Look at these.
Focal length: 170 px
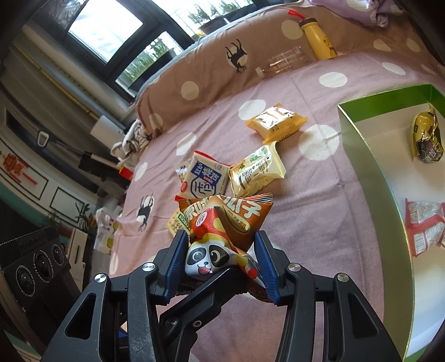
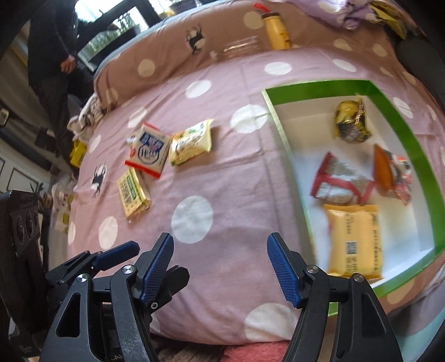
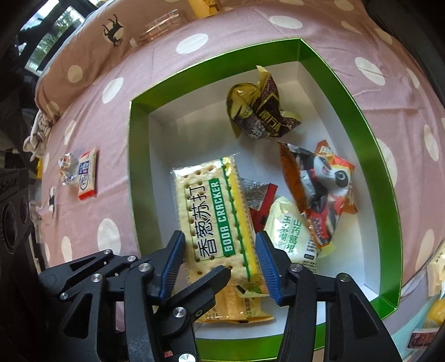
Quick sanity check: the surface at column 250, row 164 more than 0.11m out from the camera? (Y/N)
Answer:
Y.
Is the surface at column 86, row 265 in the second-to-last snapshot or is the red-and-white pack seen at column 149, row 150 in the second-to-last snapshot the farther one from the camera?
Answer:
The red-and-white pack seen at column 149, row 150 in the second-to-last snapshot.
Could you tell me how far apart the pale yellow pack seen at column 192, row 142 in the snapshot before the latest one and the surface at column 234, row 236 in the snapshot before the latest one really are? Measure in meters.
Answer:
0.157m.
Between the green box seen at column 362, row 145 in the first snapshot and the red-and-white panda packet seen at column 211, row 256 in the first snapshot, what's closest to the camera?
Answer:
The red-and-white panda packet.
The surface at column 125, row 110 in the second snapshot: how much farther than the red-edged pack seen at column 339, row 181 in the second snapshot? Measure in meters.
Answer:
0.291m.
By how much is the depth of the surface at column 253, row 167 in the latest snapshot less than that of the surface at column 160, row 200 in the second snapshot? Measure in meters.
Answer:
0.096m.
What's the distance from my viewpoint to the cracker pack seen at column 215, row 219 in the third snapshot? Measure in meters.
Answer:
0.119m.
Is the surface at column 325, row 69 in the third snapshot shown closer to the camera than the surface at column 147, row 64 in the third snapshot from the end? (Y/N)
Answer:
Y.
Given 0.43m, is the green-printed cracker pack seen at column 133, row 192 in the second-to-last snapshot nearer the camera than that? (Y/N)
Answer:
Y.
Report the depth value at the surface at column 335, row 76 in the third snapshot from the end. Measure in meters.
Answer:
0.242m.
